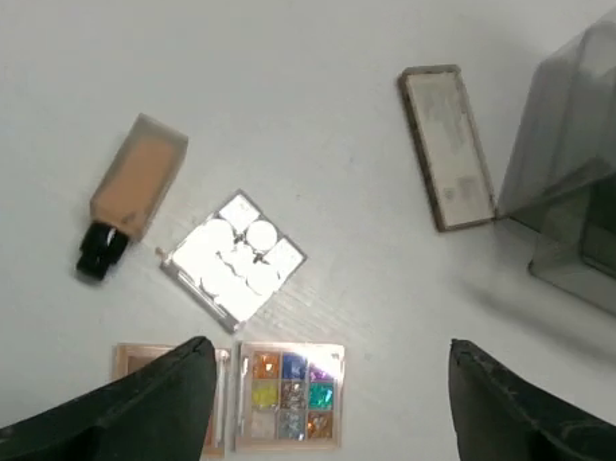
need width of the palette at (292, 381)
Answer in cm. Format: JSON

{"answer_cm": 7.1}

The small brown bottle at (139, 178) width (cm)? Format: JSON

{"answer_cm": 3.3}

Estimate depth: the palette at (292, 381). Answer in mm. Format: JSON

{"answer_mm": 350}

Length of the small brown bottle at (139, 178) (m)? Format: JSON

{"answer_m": 0.100}

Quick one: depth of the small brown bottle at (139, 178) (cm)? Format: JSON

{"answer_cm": 30.8}

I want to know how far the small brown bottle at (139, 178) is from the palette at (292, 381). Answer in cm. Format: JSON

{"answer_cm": 15.8}

